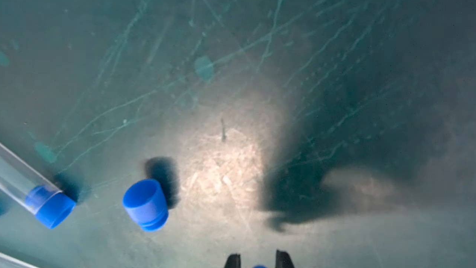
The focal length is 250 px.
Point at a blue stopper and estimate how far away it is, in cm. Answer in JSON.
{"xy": [144, 199], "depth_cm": 10.5}
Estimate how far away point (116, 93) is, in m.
0.100
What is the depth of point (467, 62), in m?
0.064
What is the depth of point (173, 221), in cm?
12.6
